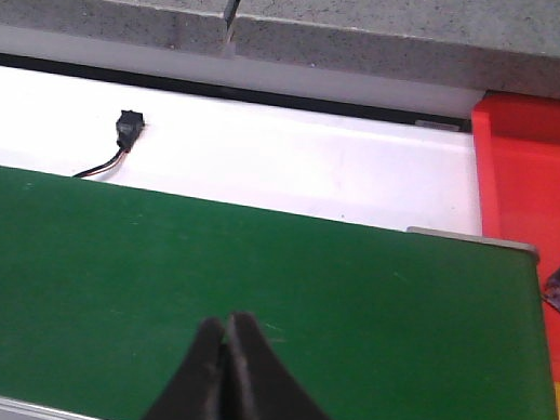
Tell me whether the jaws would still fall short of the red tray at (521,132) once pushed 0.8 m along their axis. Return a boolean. False
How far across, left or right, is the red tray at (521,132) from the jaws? Right by 25.5 cm
